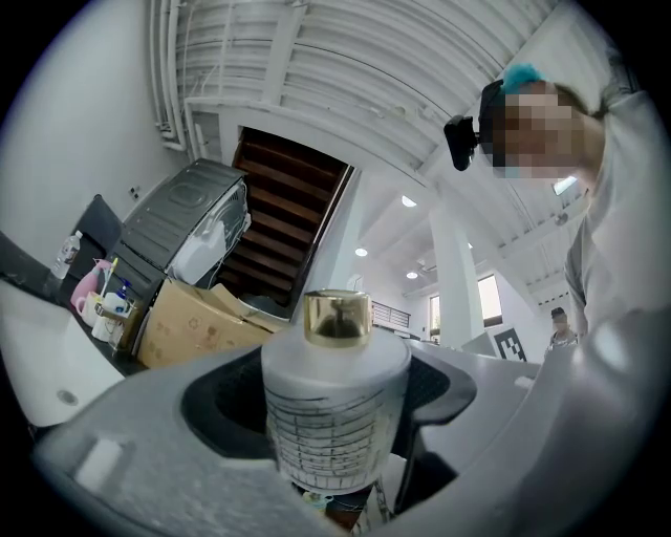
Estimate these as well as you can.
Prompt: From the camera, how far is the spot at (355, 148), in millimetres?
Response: 1262

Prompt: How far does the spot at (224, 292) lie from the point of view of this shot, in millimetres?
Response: 836

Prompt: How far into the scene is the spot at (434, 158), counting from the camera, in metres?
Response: 1.202

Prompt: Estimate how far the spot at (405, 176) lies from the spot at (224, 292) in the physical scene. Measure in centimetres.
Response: 179.2

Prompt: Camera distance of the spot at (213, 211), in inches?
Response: 32.0

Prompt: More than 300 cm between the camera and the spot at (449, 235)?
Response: no

